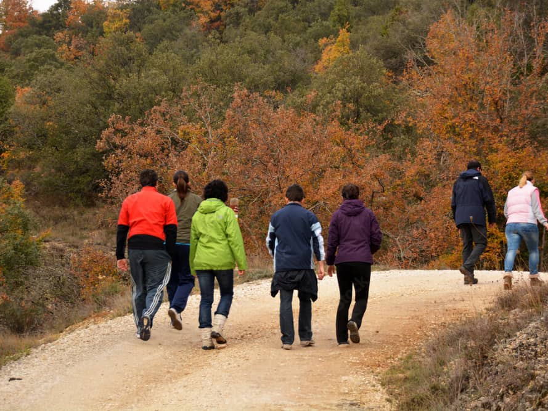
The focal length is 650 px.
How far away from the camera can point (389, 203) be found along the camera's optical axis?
2576 centimetres

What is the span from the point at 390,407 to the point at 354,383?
661 mm

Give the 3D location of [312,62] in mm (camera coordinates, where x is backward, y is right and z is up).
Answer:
(-59361, 3535, 13009)

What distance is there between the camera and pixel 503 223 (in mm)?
24065

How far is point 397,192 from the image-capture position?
85.1ft

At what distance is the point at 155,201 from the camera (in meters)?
8.51

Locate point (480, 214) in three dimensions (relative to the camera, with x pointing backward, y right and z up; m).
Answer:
(-10.72, 3.40, -0.15)

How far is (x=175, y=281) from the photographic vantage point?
9.41m

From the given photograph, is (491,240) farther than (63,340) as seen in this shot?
Yes

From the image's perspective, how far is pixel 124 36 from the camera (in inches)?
1770

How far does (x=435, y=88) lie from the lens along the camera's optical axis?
1132 inches

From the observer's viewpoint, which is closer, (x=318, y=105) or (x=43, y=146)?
(x=318, y=105)

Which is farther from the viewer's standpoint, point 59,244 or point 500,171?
point 59,244

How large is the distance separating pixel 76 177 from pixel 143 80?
25.9ft

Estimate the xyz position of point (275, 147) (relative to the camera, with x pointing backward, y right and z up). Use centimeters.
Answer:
(-2363, 7, 210)

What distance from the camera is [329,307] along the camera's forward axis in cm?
1075

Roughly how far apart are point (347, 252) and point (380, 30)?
55.1 m

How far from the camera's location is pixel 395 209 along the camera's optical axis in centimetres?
2557

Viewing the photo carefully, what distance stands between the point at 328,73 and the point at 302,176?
60.6ft

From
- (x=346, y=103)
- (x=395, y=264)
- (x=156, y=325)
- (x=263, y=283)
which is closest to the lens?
(x=156, y=325)

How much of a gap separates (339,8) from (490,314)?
225 ft

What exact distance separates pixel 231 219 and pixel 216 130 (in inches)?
792

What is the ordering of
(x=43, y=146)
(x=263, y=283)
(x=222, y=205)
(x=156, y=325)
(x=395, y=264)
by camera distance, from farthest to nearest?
(x=43, y=146), (x=395, y=264), (x=263, y=283), (x=156, y=325), (x=222, y=205)
